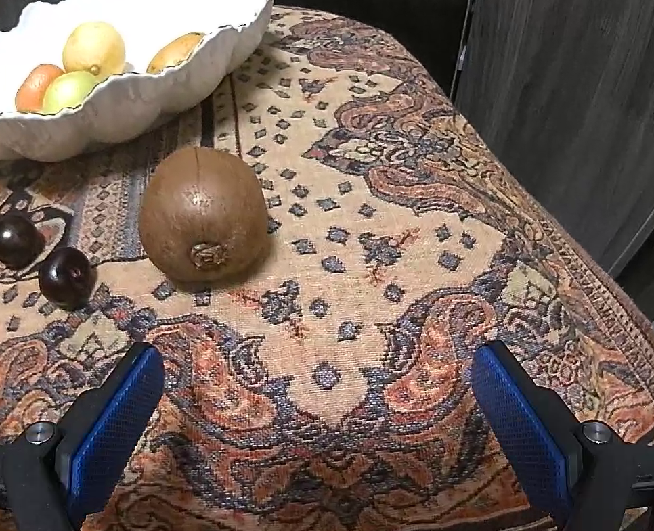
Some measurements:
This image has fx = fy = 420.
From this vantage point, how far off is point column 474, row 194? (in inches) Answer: approx. 8.6 in
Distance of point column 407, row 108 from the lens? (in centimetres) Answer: approx. 26.4 cm
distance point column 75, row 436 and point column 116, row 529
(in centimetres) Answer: approx. 8.0 cm
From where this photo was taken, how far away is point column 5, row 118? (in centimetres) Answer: approx. 15.3 cm
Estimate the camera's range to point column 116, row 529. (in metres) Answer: approx. 0.114 m
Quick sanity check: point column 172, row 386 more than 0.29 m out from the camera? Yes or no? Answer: no
